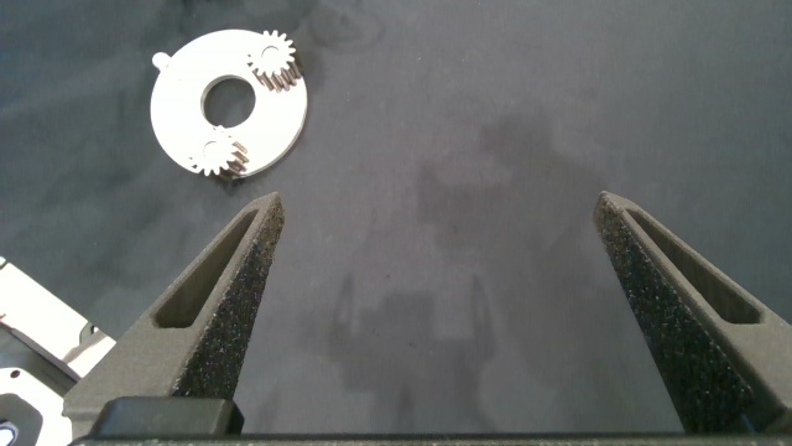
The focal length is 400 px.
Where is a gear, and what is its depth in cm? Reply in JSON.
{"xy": [270, 62], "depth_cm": 33.7}
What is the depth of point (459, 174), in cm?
34.8
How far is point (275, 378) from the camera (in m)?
0.33
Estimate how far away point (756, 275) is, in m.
0.33
